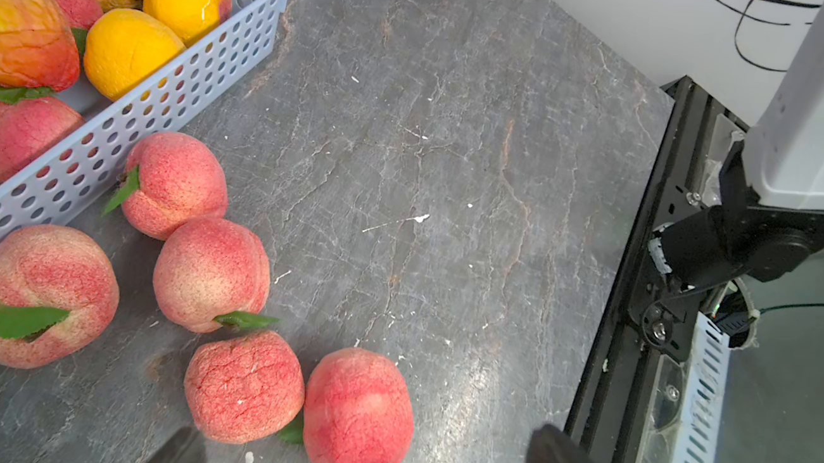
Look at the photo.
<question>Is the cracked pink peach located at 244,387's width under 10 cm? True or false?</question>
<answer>True.</answer>
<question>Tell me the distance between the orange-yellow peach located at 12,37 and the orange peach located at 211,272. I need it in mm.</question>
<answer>172 mm.</answer>
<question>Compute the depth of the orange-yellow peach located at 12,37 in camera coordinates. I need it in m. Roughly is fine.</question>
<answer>0.25 m.</answer>
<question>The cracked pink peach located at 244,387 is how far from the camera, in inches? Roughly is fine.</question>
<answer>10 in.</answer>
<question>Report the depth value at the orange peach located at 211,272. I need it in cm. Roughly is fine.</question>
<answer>25 cm.</answer>
